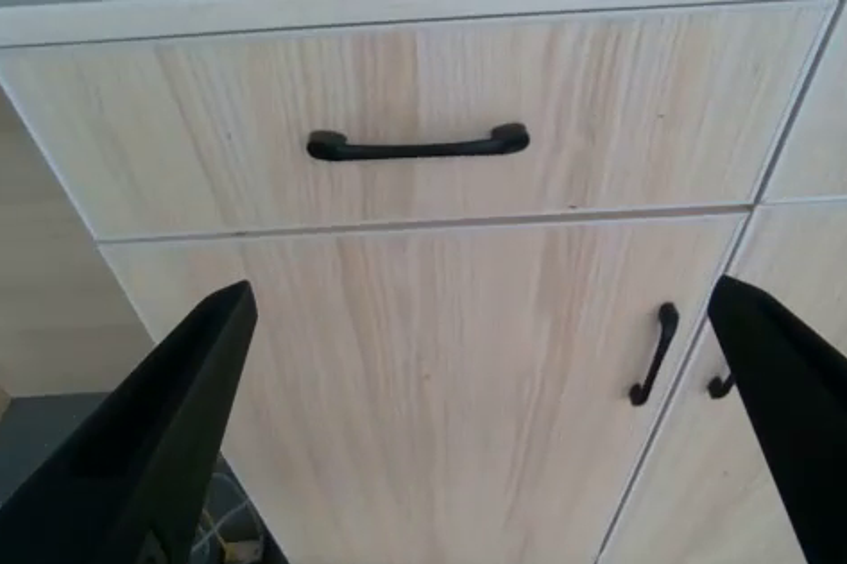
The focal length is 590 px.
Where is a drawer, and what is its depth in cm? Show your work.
Pixel: (647, 92)
Edges: (42, 145), (791, 100)
Size in the image = √((791 - 42)² + (145 - 100)²) = 750 px
Real size ≈ 47.5 cm
Depth = focal length × real size / size in the image = 590 × 47.5 / 750 = 37.4 cm
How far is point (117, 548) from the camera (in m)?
0.07
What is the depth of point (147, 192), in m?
0.38
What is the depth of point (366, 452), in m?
0.67
